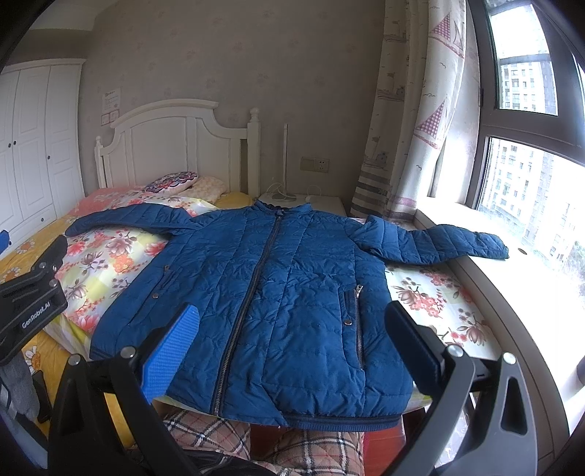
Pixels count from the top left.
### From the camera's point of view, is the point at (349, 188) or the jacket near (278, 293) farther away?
The point at (349, 188).

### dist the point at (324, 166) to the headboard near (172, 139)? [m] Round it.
Approximately 1.1 m.

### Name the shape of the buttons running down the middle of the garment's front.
It has a zipper there, not buttons.

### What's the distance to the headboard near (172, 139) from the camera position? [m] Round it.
Approximately 1.3 m.

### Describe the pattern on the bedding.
The bedding has a floral print with pinkish-red flowers on a pale background.

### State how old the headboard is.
I can't tell the headboard's age from a photo.

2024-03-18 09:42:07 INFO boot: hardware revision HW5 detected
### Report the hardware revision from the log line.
HW5

